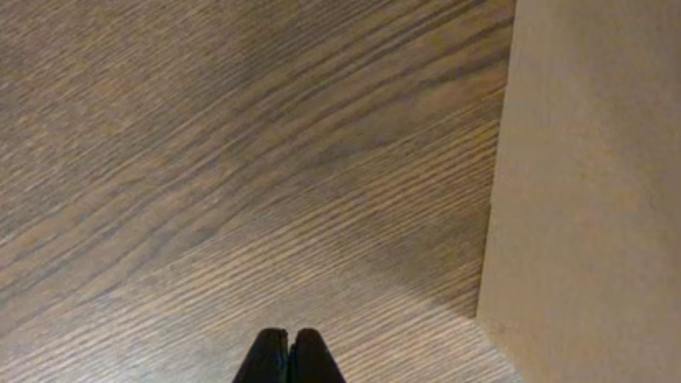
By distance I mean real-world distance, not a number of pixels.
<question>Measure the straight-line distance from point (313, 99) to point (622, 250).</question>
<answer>roughly 103 mm</answer>
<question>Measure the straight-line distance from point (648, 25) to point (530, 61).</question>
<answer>roughly 55 mm</answer>
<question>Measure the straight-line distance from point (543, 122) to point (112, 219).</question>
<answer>roughly 146 mm</answer>
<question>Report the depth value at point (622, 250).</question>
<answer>roughly 127 mm</answer>
